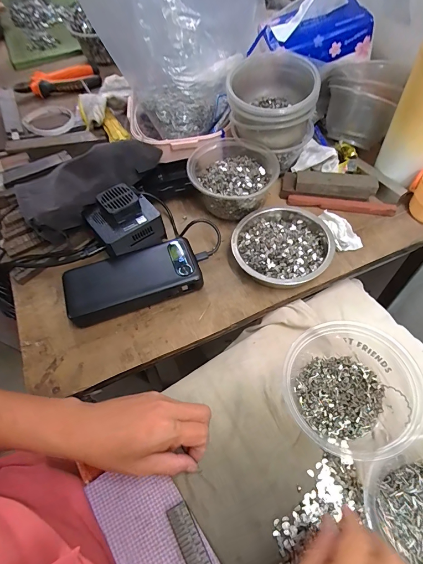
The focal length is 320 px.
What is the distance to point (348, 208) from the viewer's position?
452mm

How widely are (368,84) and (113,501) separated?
581 mm

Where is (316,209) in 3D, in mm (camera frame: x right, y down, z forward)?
(155, -100, 464)

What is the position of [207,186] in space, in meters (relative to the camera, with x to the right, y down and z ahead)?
(-0.002, -0.120, 0.434)

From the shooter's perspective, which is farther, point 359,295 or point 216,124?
point 216,124

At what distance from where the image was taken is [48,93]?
71.8 centimetres

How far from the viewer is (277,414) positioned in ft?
1.060

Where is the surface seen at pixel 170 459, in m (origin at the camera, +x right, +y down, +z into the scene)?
(-0.036, 0.163, 0.277)

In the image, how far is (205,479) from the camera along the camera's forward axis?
0.974 ft

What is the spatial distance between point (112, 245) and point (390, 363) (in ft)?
1.187

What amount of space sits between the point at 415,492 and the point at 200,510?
20.2 centimetres

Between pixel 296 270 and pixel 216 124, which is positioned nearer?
pixel 296 270

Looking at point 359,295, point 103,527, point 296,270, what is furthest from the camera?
point 359,295

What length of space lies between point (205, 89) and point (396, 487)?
1.848 feet

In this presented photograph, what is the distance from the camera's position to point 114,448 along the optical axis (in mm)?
253

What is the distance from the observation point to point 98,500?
11.69 inches

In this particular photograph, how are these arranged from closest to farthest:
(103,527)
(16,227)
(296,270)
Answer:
(103,527) → (296,270) → (16,227)

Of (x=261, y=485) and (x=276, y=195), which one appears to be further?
(x=276, y=195)

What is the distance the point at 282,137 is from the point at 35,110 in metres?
0.481

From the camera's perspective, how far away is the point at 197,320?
0.372 meters

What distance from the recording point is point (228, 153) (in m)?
0.474

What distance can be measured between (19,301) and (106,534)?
0.282 meters

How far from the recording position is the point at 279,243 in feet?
1.276
